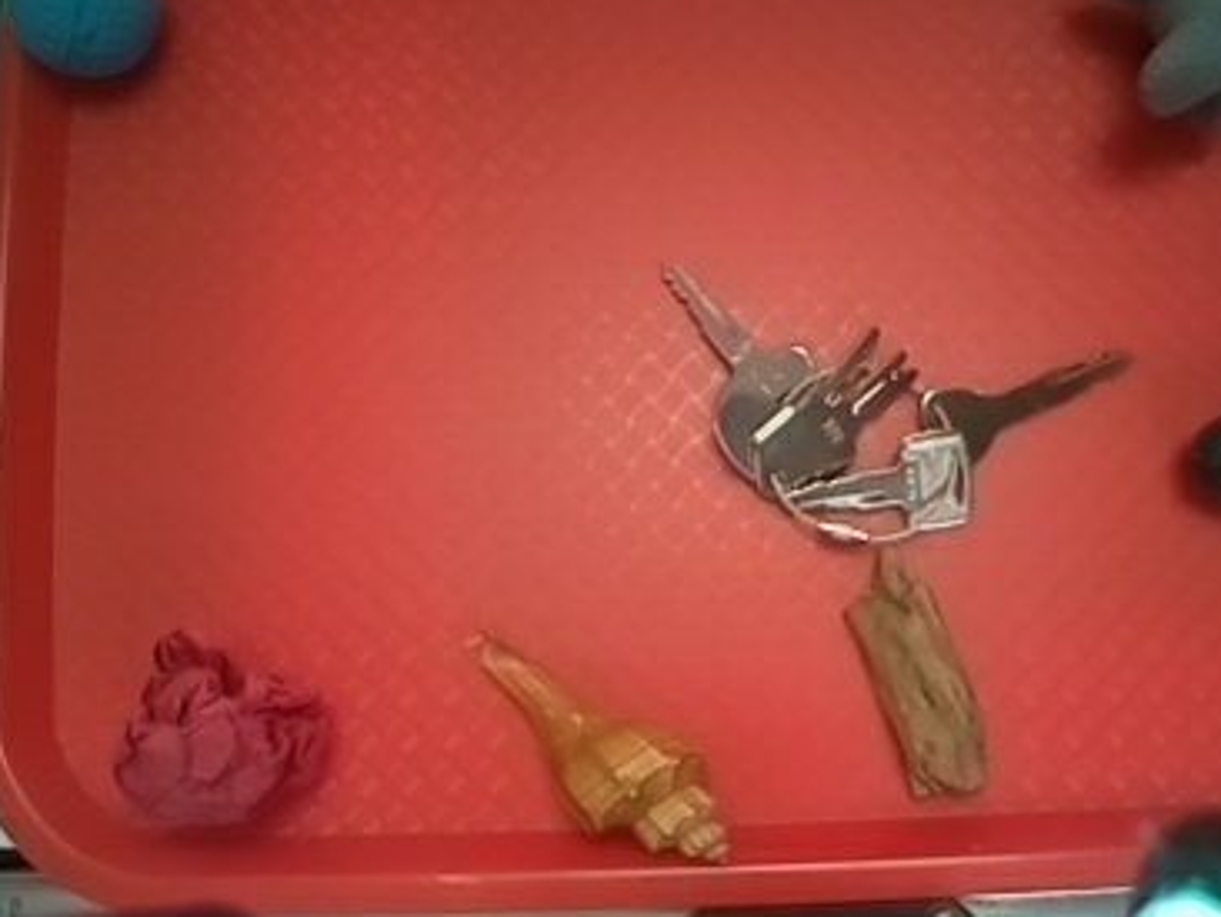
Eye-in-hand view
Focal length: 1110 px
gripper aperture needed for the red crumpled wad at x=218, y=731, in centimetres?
4.5
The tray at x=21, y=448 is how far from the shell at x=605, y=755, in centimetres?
17.9
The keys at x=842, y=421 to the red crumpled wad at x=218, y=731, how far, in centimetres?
17.8
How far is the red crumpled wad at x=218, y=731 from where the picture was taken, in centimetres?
26.9
